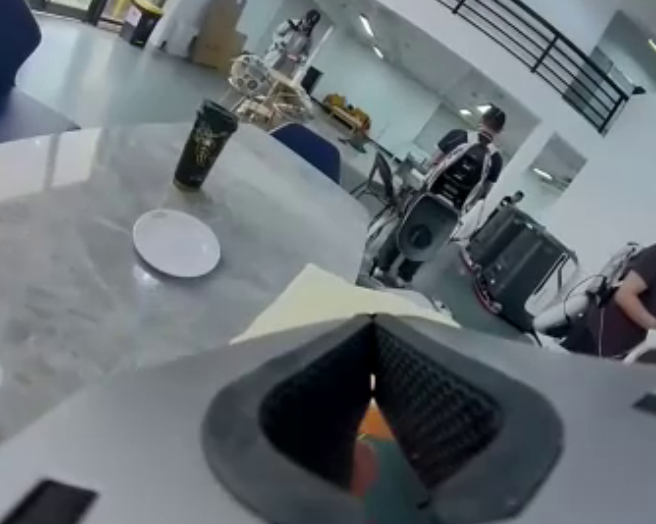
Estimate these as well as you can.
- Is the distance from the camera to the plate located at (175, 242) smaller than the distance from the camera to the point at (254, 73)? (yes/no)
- Yes.
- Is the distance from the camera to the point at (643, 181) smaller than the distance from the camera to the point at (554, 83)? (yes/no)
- Yes.
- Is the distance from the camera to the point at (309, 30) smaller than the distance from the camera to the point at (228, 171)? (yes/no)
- No.
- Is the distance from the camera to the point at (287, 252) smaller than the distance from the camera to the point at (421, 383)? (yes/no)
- No.
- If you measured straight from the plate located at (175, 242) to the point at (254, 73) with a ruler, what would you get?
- 235 centimeters.
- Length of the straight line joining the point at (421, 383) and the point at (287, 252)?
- 60 centimeters.
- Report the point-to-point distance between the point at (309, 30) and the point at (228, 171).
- 267 centimeters.
